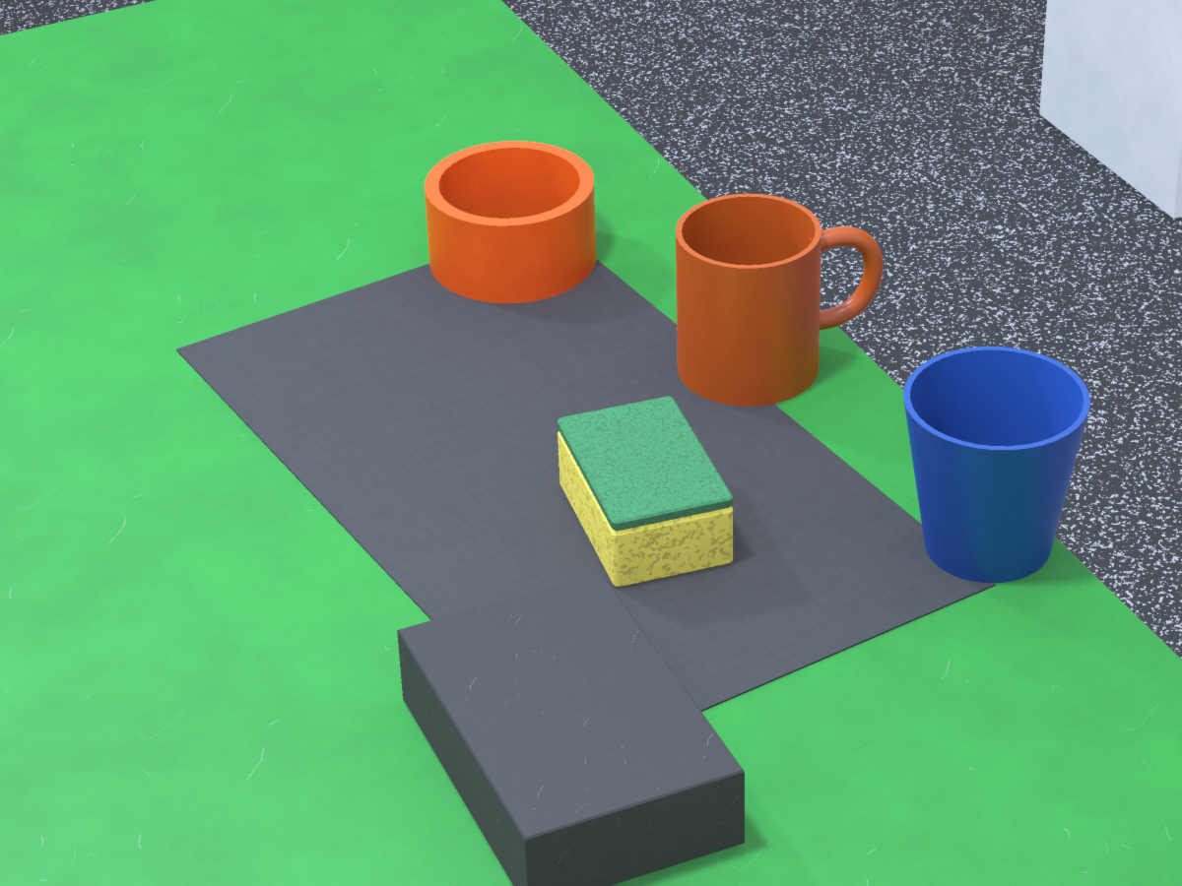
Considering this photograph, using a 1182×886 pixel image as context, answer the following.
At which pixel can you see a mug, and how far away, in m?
[758,308], 1.459 m

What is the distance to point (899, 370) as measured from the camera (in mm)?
2726

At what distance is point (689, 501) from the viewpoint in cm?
136.0

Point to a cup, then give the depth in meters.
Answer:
(986, 486), 1.326 meters

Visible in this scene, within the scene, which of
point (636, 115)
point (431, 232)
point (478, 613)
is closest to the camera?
point (478, 613)

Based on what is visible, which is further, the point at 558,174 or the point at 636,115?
the point at 636,115

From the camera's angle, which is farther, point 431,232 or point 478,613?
point 431,232

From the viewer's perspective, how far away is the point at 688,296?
147.5cm

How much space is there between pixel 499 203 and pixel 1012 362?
0.372 metres

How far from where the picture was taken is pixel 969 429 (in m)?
1.393

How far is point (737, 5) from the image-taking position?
3.345 meters

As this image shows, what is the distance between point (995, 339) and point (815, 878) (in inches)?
63.11

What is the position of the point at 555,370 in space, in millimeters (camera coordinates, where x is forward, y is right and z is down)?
(1524, -18, -37)

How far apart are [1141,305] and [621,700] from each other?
1.660m

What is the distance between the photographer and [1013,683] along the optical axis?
1309mm

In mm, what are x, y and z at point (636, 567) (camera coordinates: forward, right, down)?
(1367, 21, 57)

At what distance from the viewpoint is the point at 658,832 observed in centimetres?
120.3

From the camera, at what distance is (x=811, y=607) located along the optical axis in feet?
4.449

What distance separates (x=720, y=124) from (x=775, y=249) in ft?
5.318
